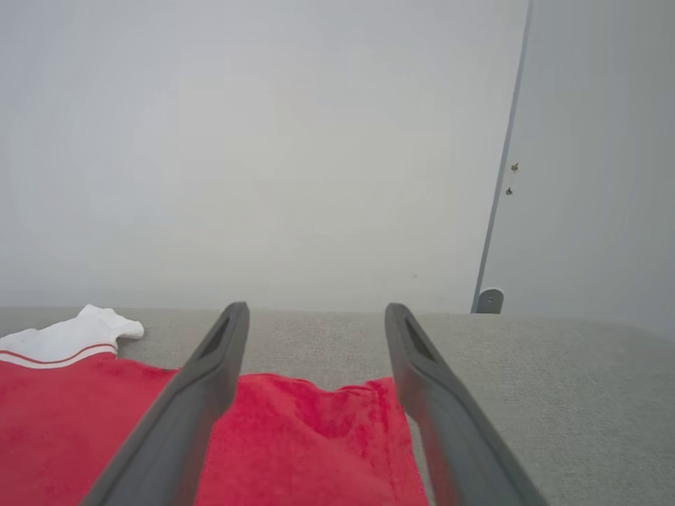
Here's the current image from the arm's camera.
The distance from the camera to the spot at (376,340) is 36 centimeters.
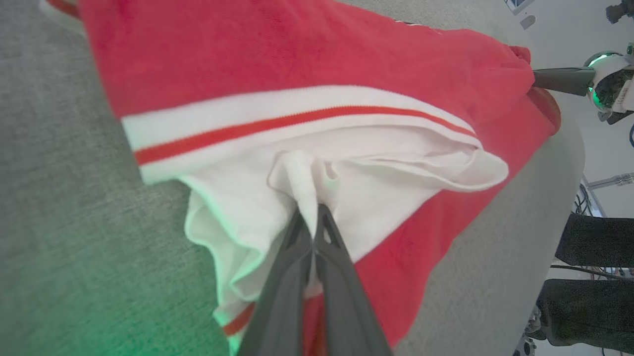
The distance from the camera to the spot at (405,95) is 14 centimeters.
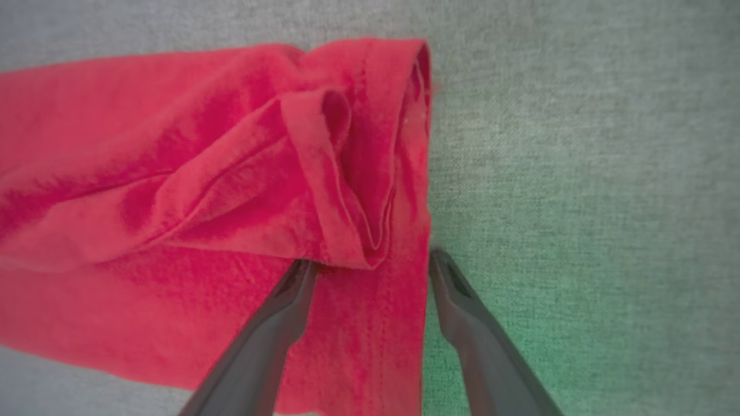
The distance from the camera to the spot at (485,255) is 9 centimeters.
